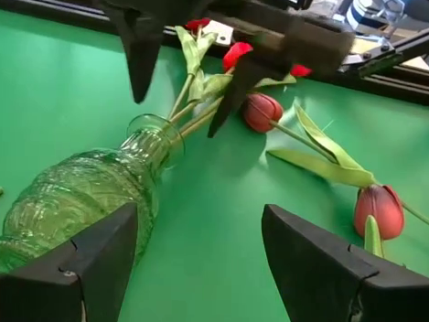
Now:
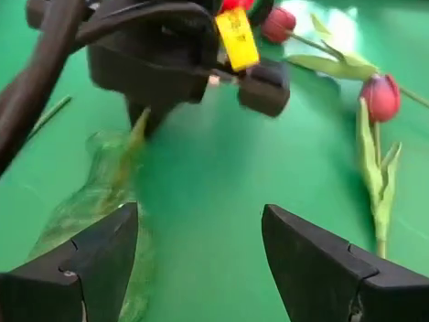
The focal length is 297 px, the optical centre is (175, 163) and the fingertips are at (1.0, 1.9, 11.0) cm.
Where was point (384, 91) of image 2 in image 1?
[388, 205]
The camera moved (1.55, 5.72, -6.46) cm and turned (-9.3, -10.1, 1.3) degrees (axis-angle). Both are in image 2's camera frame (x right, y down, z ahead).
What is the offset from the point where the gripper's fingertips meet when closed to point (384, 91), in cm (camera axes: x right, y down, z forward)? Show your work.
Match in image 1: (388, 205)
Lens distortion: small
Without the rotation = (388, 205) rotated by (9.3, 10.1, -1.3) degrees = (478, 153)
Parallax in x = 478 - 384 = 94 px
Pixels from centre = 478 - 175 = 303 px
Depth = (focal length * move right - pixels from centre * move ahead) / parallax = (297 * 1.55 - 303 * (-6.46)) / 94 = (460.35 - (-1957.38)) / 94 = 2417.73 / 94 = 25.7 cm
Right of the camera ~ 18.3 cm
Down from the camera ~ -6.3 cm
Offset = (right, down, depth) - fingertips = (18.3, -6.3, 25.7) - (1.0, 1.9, 11.0) = (17.3, -8.2, 14.7) cm
Between the fingers? no
